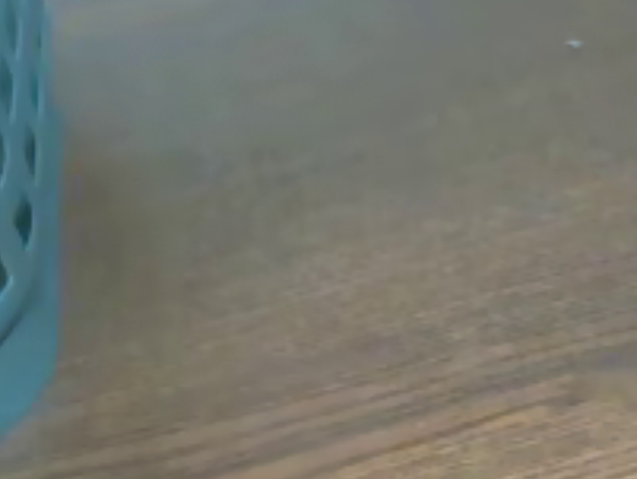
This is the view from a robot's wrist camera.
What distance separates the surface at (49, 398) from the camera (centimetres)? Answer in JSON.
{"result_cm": 31.6}
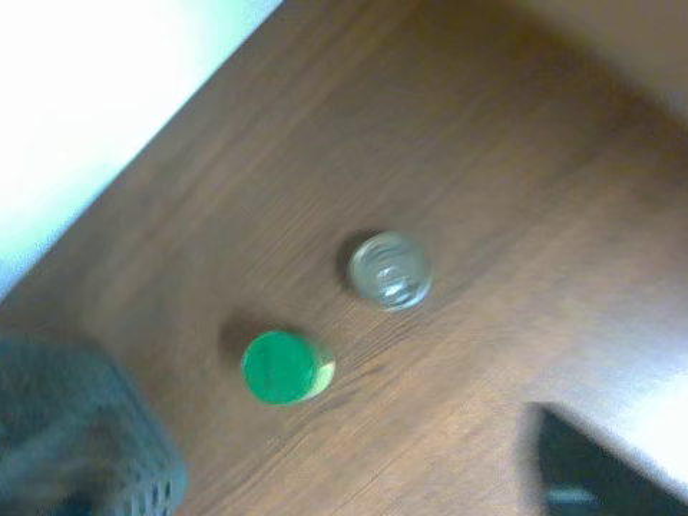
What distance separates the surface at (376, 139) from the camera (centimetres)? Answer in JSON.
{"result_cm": 52.5}
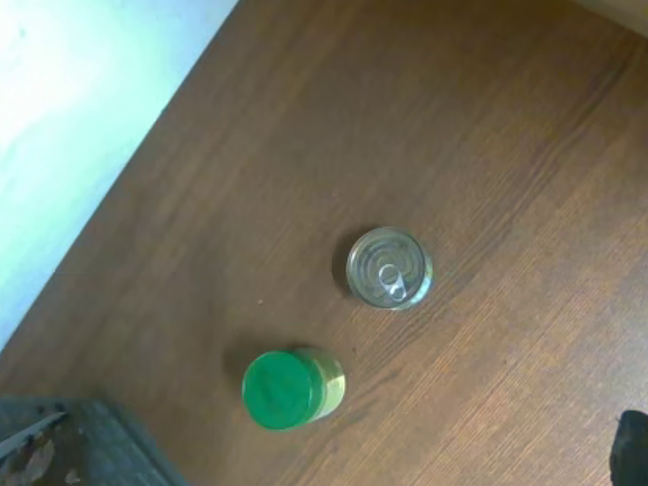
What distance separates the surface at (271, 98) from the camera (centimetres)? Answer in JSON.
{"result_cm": 57.8}
